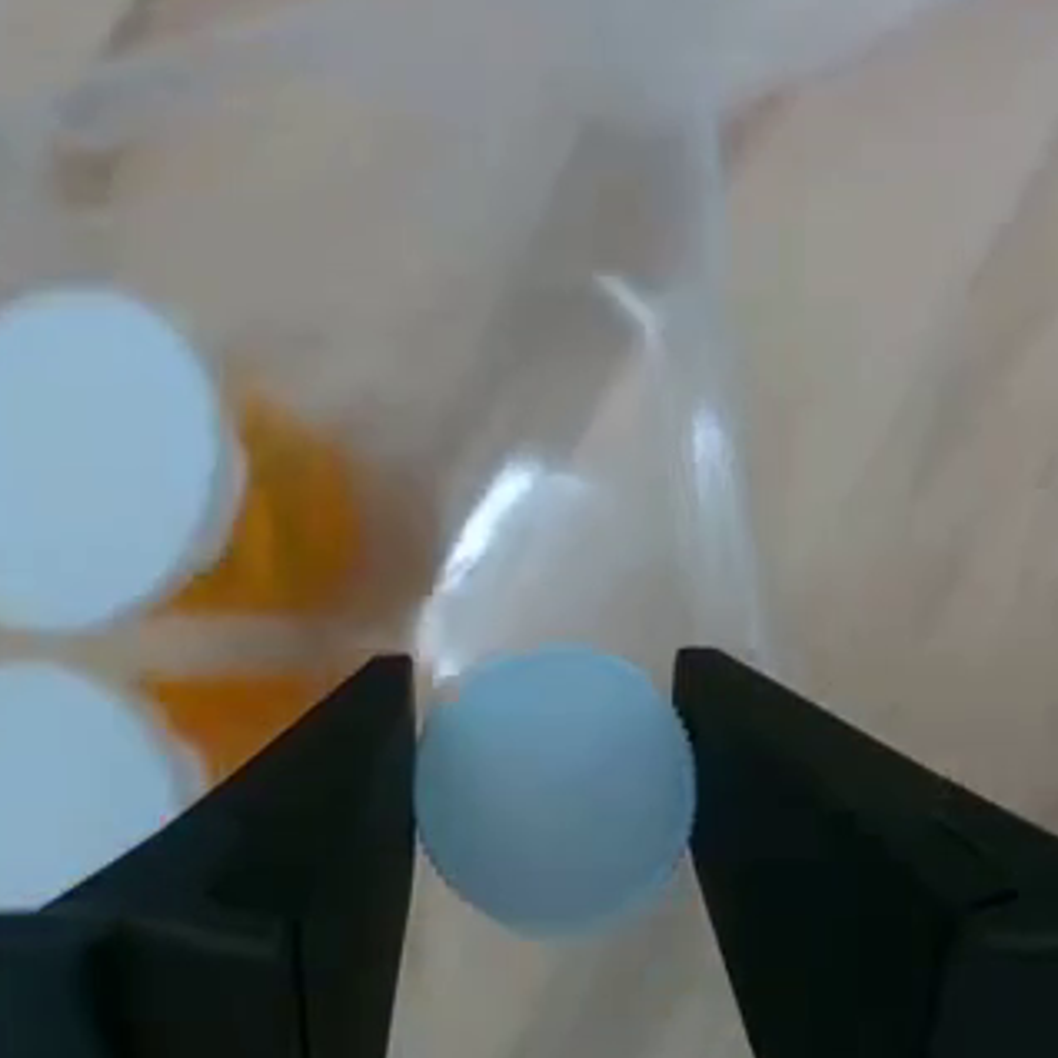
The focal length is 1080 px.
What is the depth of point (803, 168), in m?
0.19
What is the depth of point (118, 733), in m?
0.13
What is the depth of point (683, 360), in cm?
19.3
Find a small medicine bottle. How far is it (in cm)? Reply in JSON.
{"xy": [553, 783], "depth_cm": 9.7}
